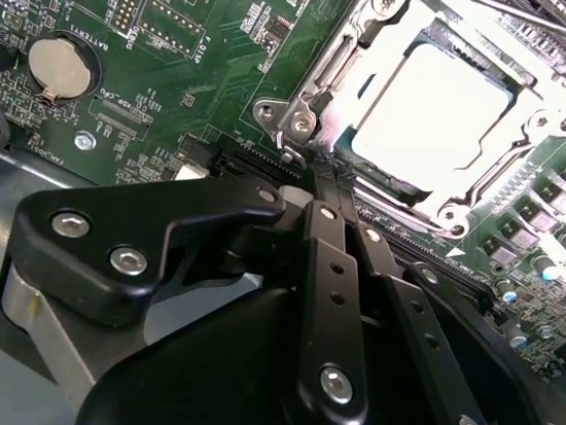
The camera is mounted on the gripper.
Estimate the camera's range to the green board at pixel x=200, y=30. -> 0.133 m
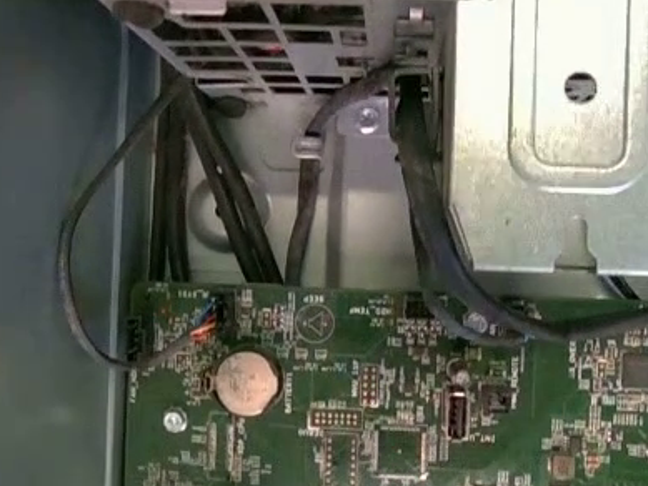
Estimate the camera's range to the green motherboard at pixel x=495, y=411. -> 0.201 m
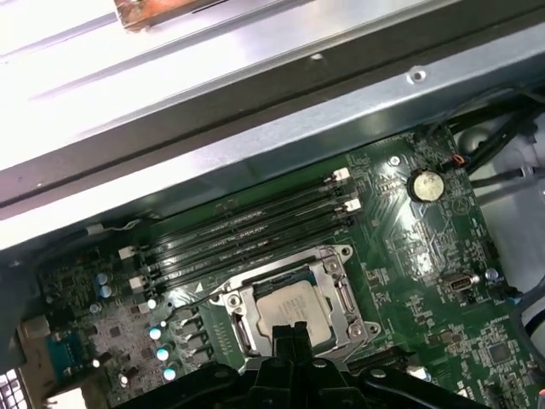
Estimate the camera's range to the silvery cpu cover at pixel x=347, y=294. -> 0.223 m
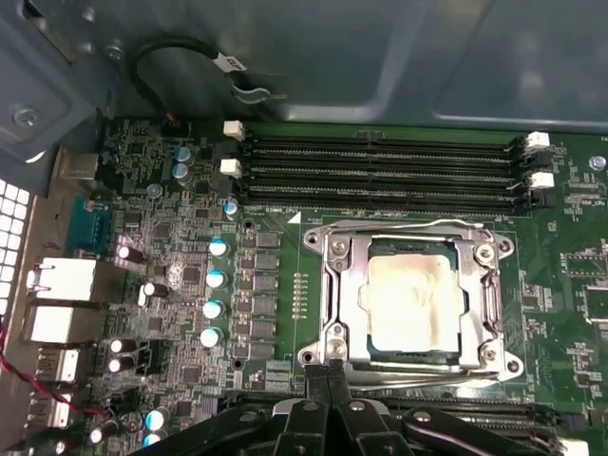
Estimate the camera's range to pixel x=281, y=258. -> 0.183 m
